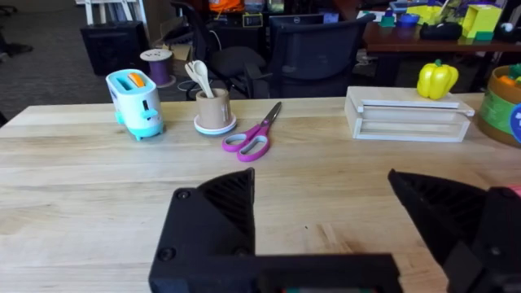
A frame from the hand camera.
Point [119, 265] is 0.00 m above the table.
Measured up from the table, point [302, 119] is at 0.00 m.
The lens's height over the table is 0.29 m.
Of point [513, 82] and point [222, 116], point [222, 116] is lower.
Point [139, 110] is 0.06 m above the table.
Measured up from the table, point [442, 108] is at 0.02 m.
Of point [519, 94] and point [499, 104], point [499, 104] is lower.
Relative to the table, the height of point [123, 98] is 0.08 m.
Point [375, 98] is 0.04 m above the table.
